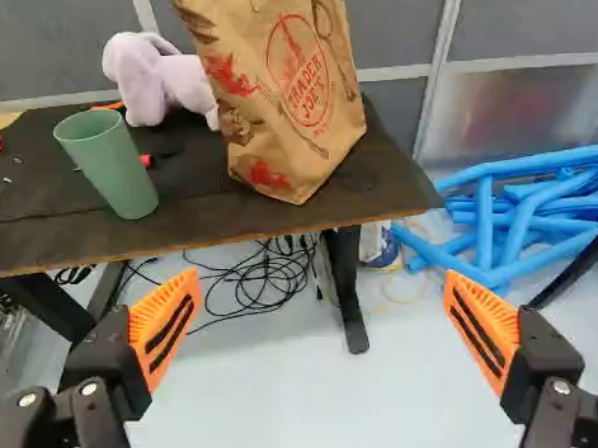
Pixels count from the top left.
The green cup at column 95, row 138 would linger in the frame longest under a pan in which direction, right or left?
left

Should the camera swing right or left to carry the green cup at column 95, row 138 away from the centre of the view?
right

